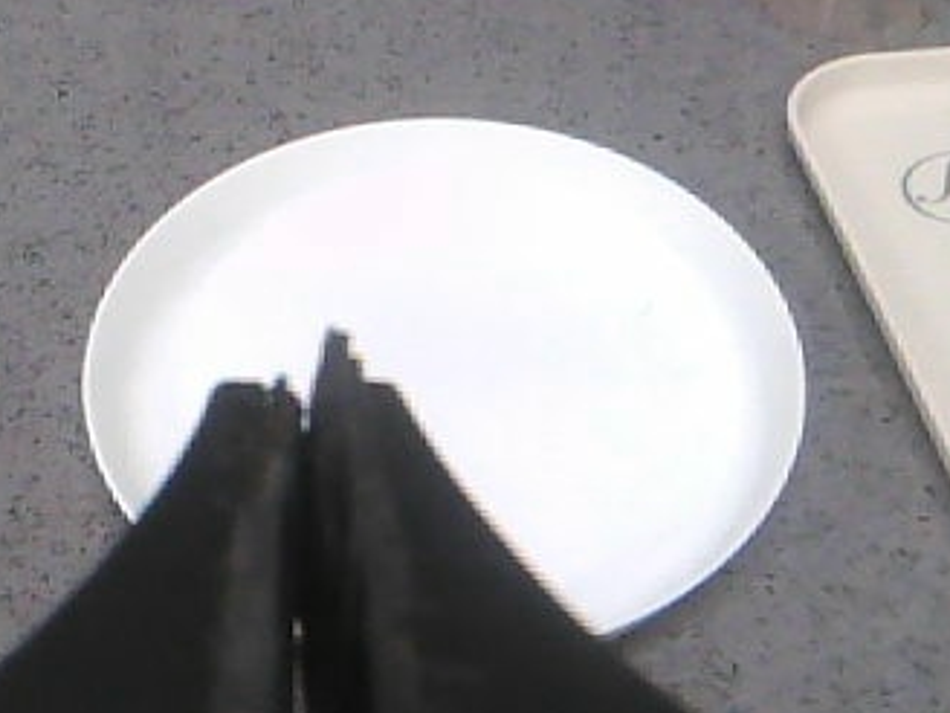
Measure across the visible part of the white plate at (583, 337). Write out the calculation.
True size ~ 18.6 cm
Edges: (119, 268), (799, 438)
Size in the image = sqrt((799 - 119)**2 + (438 - 268)**2) = 701 px
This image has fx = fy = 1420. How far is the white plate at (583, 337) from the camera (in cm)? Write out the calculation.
Distance from the camera = focal length * true size / size in the image = 1420 * 18.6 / 701 = 37.7 cm
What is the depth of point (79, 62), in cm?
52.2
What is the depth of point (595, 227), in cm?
42.1
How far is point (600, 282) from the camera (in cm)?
41.1
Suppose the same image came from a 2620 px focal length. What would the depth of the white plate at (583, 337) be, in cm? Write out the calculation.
Distance from the camera = focal length * true size / size in the image = 2620 * 18.6 / 701 = 69.5 cm
